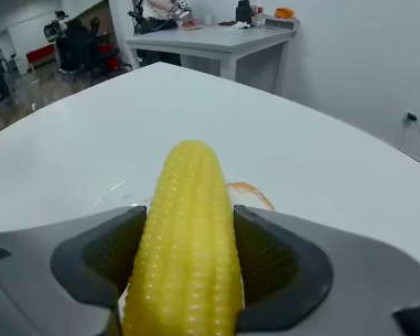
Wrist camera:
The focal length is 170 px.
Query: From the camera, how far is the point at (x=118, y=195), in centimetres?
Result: 14.7
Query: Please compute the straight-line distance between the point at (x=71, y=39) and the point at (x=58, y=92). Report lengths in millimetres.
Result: 981
